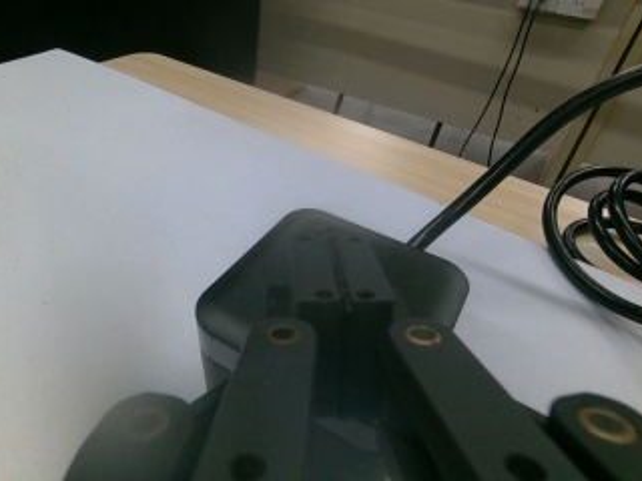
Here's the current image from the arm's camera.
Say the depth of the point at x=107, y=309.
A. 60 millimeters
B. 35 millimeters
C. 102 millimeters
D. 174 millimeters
D
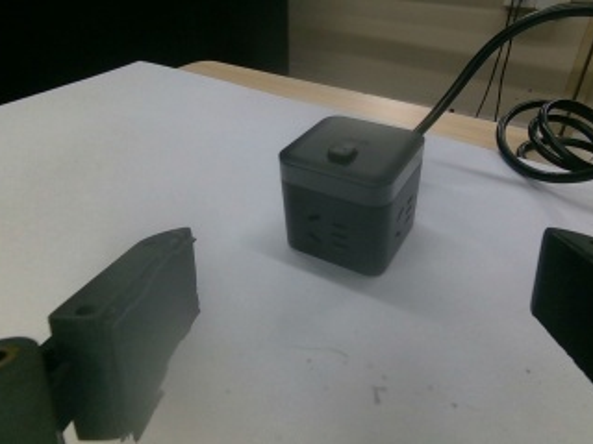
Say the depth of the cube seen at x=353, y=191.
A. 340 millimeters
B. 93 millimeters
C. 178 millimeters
C
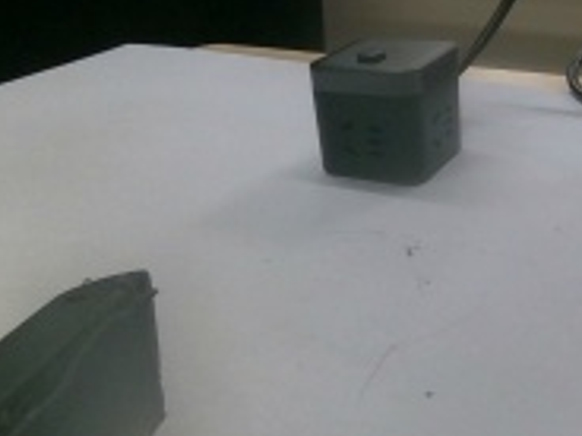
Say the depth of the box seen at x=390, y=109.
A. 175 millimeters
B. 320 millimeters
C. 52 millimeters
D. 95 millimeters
B
